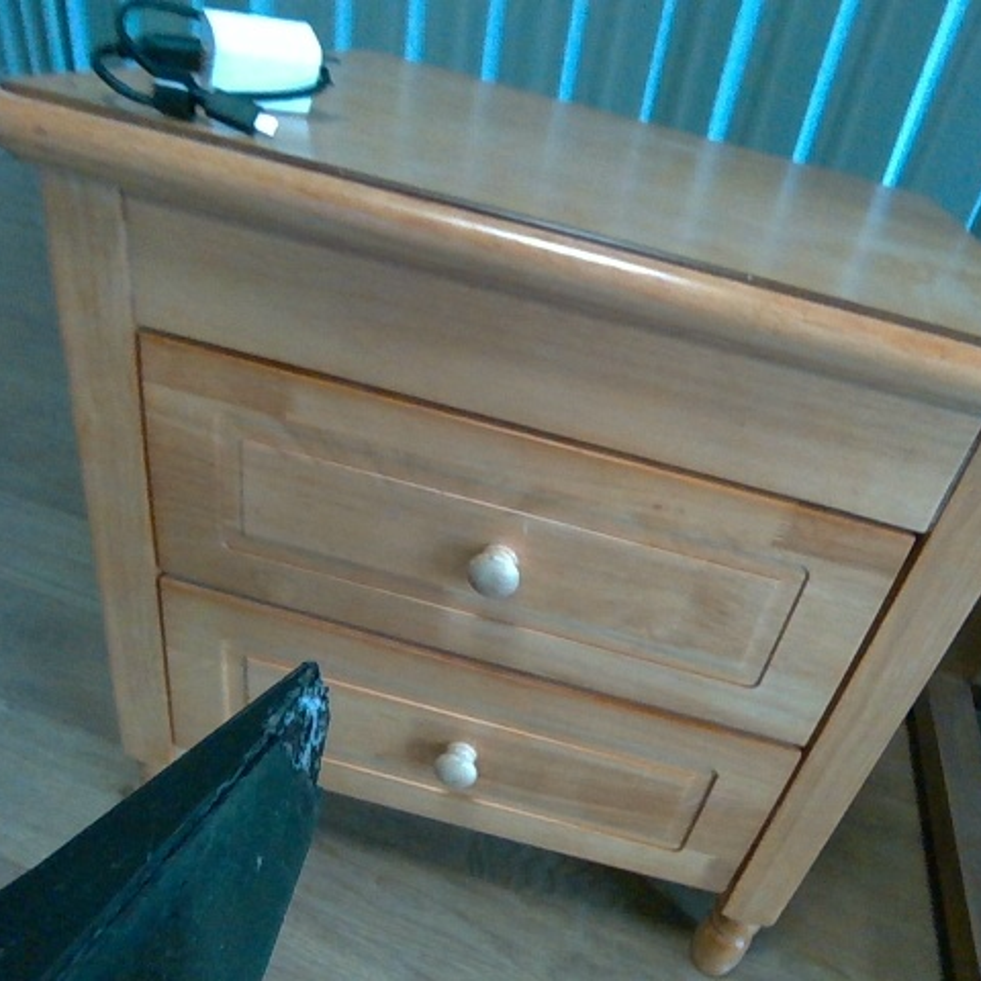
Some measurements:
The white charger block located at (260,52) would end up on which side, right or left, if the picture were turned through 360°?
left

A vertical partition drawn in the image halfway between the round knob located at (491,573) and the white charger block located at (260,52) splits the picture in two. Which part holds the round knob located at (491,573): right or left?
right

